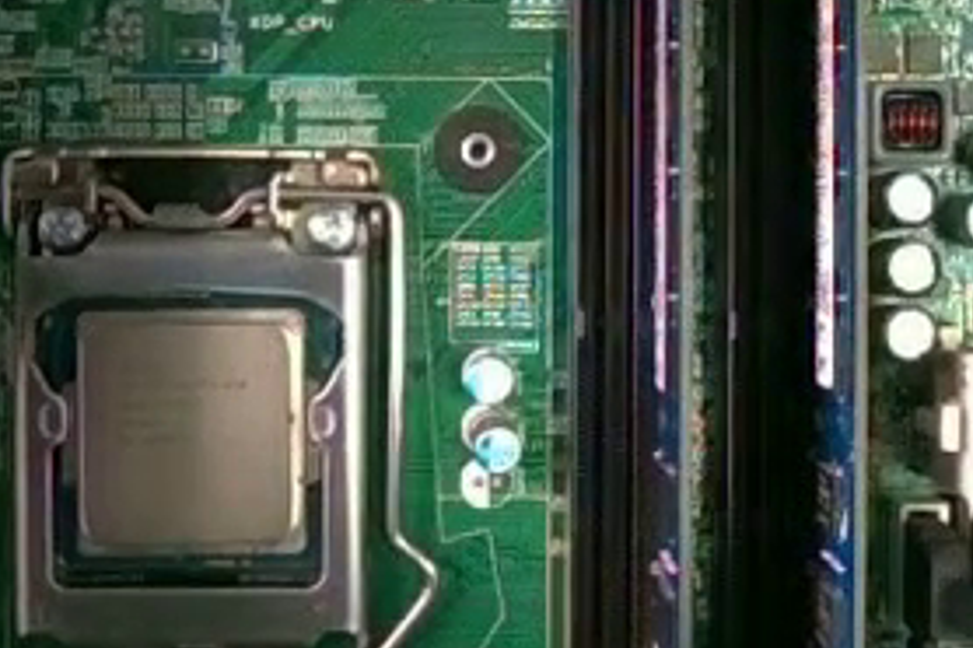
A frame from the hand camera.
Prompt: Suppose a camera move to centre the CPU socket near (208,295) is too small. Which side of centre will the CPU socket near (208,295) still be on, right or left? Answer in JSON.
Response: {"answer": "left"}

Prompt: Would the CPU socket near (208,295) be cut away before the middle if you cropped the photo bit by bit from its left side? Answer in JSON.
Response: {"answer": "yes"}

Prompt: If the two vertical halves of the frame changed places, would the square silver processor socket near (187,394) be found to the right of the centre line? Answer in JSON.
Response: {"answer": "yes"}

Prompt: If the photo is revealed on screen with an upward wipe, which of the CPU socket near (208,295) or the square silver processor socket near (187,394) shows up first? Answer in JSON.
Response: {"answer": "the square silver processor socket"}

